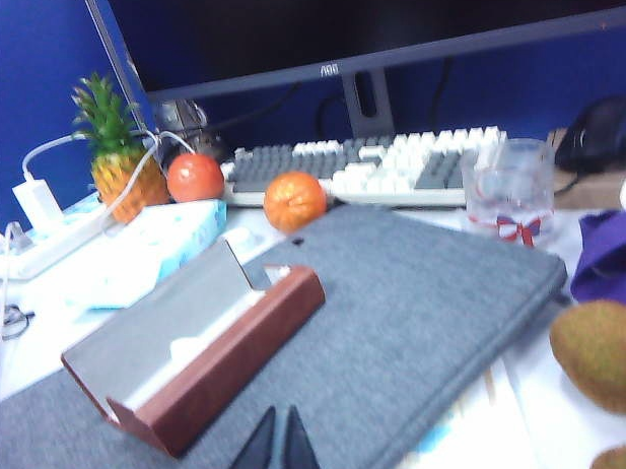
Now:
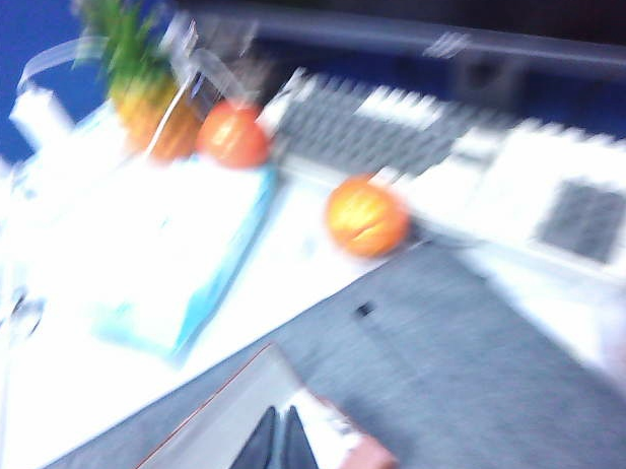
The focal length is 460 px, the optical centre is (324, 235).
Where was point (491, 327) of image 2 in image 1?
[385, 225]
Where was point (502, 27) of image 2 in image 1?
[354, 53]
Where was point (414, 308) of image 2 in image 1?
[332, 232]
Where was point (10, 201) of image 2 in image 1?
[5, 257]
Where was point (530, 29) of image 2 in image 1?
[369, 49]
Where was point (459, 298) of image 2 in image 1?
[363, 220]
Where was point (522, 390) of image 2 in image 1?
[405, 243]
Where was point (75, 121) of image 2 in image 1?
[62, 208]
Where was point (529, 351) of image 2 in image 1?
[410, 228]
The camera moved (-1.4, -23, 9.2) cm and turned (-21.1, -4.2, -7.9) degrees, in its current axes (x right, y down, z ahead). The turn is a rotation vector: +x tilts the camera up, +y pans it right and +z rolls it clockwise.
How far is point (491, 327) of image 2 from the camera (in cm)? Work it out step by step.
Match in image 1: (385, 225)
Lens distortion: small
Without the rotation = (385, 225) rotated by (21.1, 4.2, 7.9) degrees = (439, 57)
Disparity in y = 57 - 327 = -270 px
Pixels from centre = 57 - 235 = -178 px
Depth = (focal length × move down - pixels from centre × move ahead) / disparity = (460 × (-23) - (-178) × 9.2) / (-270) = (-10580 - (-1637.6)) / (-270) = -8942.4 / (-270) = 33.1 cm
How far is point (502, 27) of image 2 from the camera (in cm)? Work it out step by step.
Match in image 1: (354, 53)
Lens distortion: small
Without the rotation = (354, 53) rotated by (21.1, 4.2, 7.9) degrees = (447, -181)
Disparity in y = -181 - 27 = -208 px
Pixels from centre = -181 - 235 = -416 px
Depth = (focal length × move down - pixels from centre × move ahead) / disparity = (460 × (-23) - (-416) × 9.2) / (-208) = (-10580 - (-3827.2)) / (-208) = -6752.8 / (-208) = 32.5 cm
